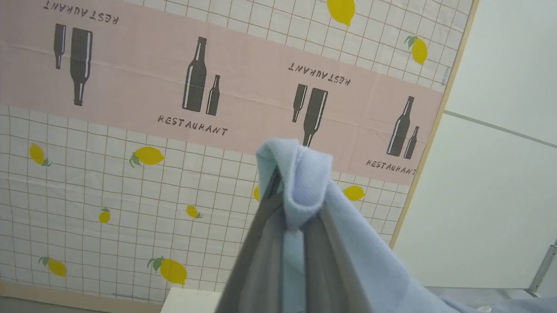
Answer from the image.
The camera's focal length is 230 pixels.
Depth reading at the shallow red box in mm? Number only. shallow red box not visible
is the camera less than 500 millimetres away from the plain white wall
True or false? false
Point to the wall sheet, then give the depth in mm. (128, 142), 594 millimetres
